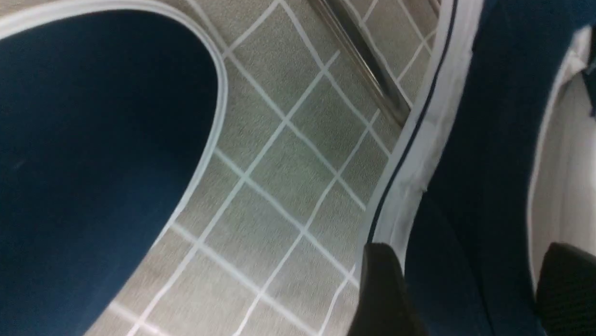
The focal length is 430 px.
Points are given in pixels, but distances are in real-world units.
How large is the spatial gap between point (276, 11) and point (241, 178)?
91 millimetres

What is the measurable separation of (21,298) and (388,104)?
0.223 meters

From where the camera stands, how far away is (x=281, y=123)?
234 mm

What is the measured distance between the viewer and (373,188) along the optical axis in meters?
0.277

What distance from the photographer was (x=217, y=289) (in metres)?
0.211

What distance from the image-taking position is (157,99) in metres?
0.185

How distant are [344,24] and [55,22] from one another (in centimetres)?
15.7

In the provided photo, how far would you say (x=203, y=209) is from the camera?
20.7cm

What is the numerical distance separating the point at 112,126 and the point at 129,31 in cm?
3.9

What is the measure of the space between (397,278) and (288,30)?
173 millimetres

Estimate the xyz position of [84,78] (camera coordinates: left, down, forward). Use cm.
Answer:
(8.1, -3.4, 16.7)

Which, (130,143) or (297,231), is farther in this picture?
(297,231)

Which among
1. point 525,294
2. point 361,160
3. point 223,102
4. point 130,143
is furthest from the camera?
point 361,160

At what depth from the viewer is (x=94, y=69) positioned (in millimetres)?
169

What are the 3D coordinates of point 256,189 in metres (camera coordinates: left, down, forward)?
(0.022, 0.011, 0.225)

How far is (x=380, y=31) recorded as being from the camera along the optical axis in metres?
0.279

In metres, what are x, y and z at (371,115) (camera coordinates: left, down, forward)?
(-0.047, -0.033, 0.276)

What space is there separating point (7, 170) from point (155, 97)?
60 mm

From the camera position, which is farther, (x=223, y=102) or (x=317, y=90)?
(x=317, y=90)

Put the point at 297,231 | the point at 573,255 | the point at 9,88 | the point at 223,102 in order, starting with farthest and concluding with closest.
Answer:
the point at 297,231 → the point at 223,102 → the point at 9,88 → the point at 573,255

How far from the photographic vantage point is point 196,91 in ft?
0.648

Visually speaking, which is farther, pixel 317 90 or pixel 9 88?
pixel 317 90

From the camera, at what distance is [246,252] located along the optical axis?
22.1 cm
